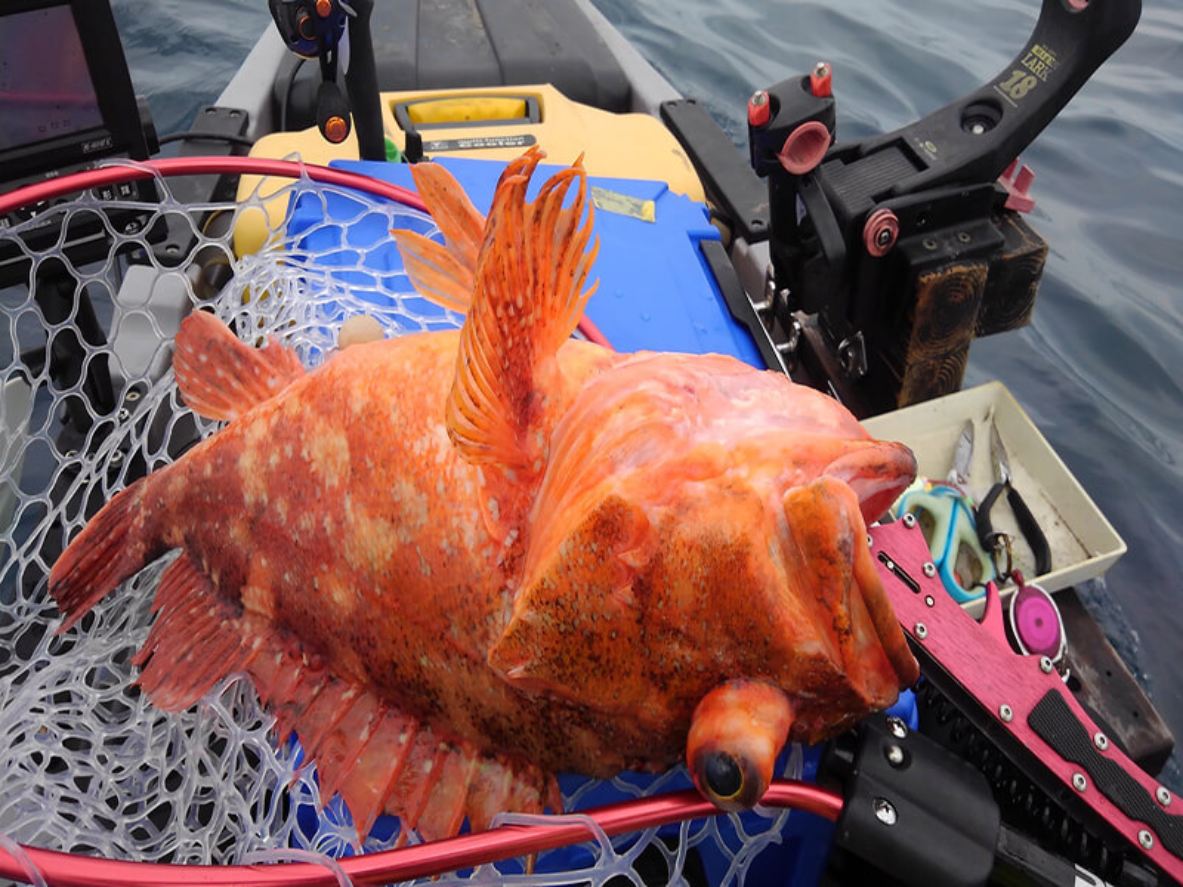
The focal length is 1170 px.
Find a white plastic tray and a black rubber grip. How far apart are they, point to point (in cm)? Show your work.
White plastic tray: at (1028, 473), depth ~ 98.8 cm
Black rubber grip: at (1029, 531), depth ~ 93.0 cm
Gap in the image plane ~ 4.9 cm
Depth gap = 98.8 - 93.0 = 5.8 cm
Straight-line distance = sqrt(gap in the image plane**2 + depth gap**2) = sqrt(4.9**2 + 5.8**2) = 7.6 cm
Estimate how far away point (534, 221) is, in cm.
56.4
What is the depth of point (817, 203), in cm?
93.8
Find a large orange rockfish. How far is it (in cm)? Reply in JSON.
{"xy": [512, 543], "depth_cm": 60.3}
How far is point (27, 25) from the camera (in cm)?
79.1
